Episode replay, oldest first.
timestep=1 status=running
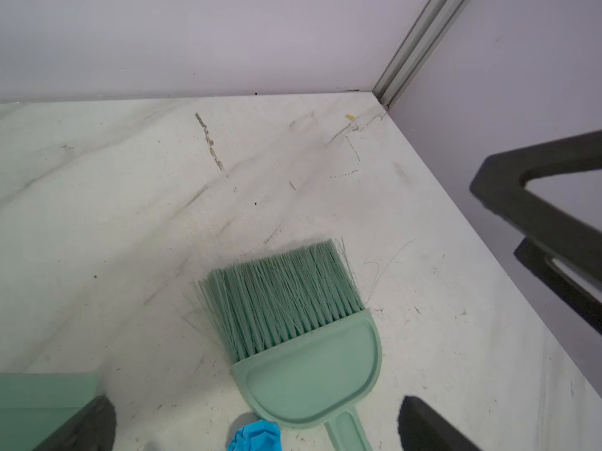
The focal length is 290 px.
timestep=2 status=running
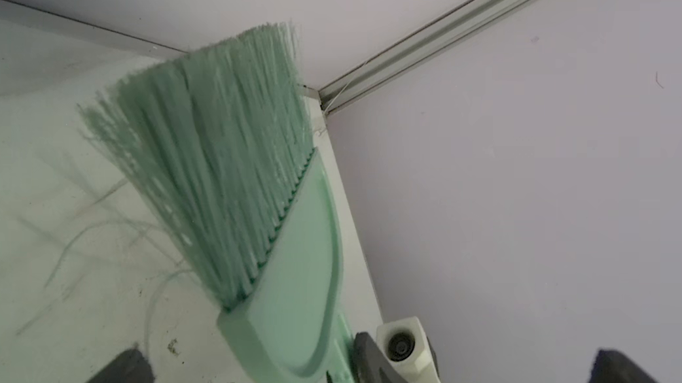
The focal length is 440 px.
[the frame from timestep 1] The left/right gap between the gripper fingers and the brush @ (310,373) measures four centimetres right.
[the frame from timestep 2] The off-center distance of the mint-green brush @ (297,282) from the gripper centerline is three centimetres left.
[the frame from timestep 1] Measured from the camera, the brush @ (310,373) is twenty centimetres away.
